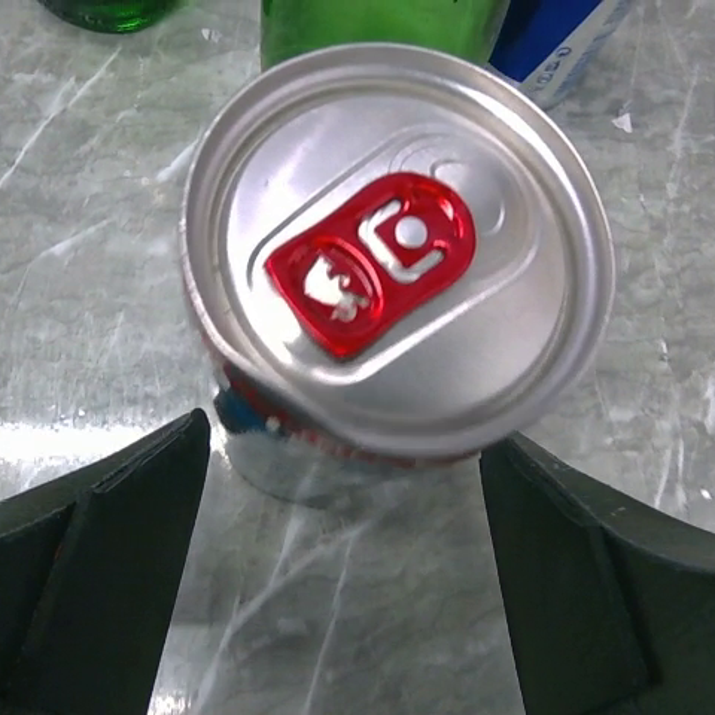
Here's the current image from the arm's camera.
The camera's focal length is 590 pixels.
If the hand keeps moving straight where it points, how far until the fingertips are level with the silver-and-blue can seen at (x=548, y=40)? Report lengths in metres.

0.138 metres

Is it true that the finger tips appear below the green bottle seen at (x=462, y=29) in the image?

yes

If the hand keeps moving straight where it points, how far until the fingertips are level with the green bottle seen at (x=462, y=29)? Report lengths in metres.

0.074 metres

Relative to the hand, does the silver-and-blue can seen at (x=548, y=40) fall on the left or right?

right

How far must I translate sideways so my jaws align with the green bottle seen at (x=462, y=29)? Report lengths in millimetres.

right: 29 millimetres

